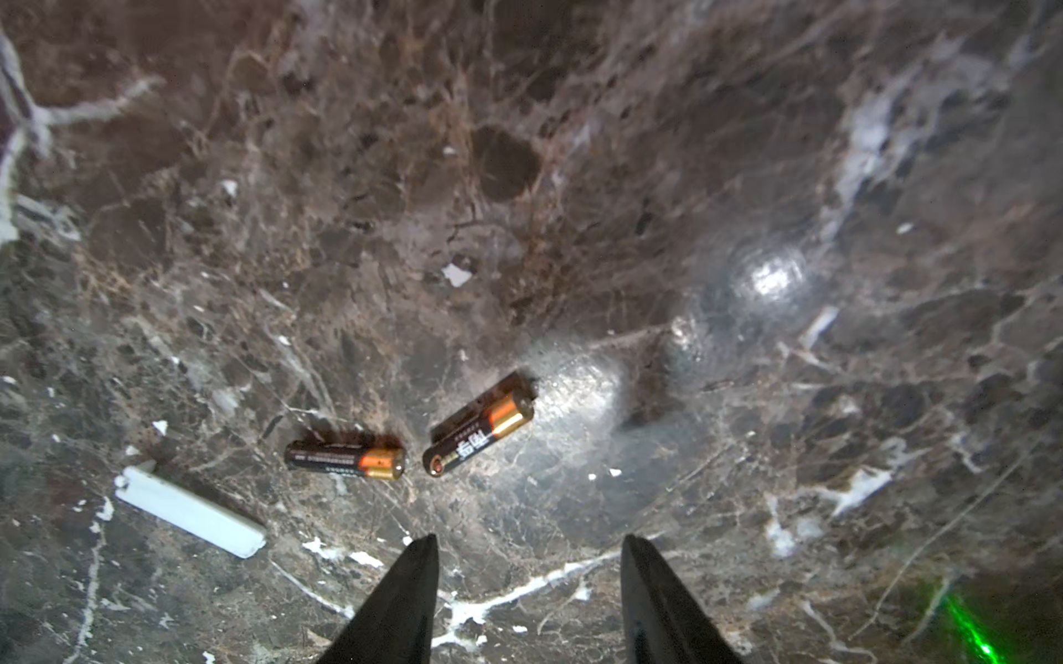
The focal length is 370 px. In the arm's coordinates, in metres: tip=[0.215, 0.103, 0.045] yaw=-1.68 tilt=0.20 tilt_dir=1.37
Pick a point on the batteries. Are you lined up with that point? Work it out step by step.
Batteries: pixel (480, 432)
Spot straight below the gripper: (544, 454)
Gap right in the picture ≈ -0.019 m
Gap up in the picture ≈ 0.013 m
Picture right, in the arm's axes = (cos(yaw), sin(yaw)) = (cos(-1.68), sin(-1.68)) = (-0.109, -0.994)
Picture up, in the arm's axes = (-sin(yaw), cos(yaw)) = (0.994, -0.109)
Move = gap right × picture right + gap up × picture up = -0.019 × (-0.109, -0.994) + 0.013 × (0.994, -0.109) = (0.015, 0.017) m
Goal = tip + move = (0.215, 0.103) + (0.015, 0.017) = (0.230, 0.120) m
Distance to move = √(0.015² + 0.017²) = 0.023 m
Lined up (within 0.02 m)? 0.023 ≥ 0.02, so no
